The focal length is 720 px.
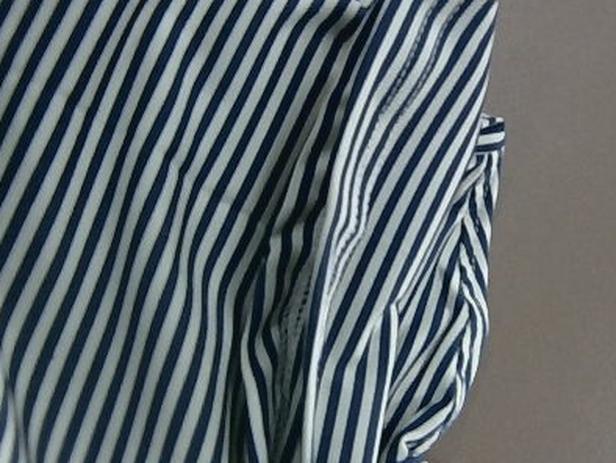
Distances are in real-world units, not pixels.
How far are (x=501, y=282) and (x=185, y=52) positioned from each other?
0.429 ft

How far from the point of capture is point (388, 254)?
0.215 meters

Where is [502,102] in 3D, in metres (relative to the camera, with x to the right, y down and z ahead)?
(0.070, -0.047, 0.255)

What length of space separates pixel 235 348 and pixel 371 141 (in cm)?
7.1

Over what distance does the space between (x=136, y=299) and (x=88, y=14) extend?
0.073m

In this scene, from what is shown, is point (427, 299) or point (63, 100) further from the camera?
point (427, 299)

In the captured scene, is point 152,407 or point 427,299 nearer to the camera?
point 152,407

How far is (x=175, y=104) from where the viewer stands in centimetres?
19.6

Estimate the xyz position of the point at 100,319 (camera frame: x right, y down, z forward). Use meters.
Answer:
(-0.052, 0.022, 0.188)

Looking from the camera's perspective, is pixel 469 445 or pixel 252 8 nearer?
pixel 252 8

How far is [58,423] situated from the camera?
185 mm

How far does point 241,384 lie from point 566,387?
123mm

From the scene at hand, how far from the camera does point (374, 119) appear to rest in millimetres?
210

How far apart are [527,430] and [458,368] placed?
0.148 ft

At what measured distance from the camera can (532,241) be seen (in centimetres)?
25.5

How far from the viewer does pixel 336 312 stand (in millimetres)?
211

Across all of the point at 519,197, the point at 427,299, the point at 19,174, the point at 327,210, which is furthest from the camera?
the point at 519,197

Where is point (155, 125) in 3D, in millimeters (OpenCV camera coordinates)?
(-40, -28, 194)

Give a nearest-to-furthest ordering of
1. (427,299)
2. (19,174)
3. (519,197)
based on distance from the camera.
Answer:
(19,174)
(427,299)
(519,197)

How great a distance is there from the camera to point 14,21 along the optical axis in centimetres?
18.2

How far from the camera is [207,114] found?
20.1cm

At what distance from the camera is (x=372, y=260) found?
21.4 cm
